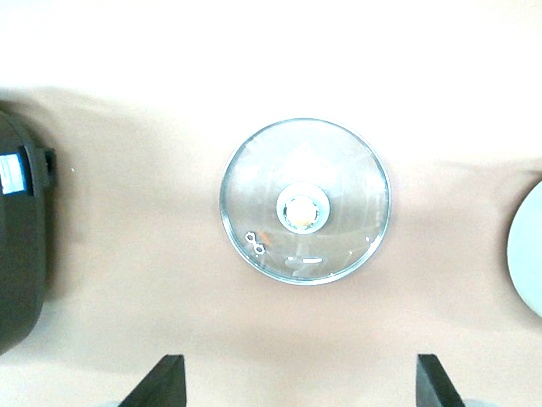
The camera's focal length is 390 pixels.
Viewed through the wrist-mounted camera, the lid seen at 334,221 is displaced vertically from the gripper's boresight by 0.019 m up.
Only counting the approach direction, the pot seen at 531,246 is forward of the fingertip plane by 0.316 m.
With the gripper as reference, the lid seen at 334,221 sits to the right.
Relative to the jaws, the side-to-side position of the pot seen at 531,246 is 0.261 m right.
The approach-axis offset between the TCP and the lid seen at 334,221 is 0.401 m.
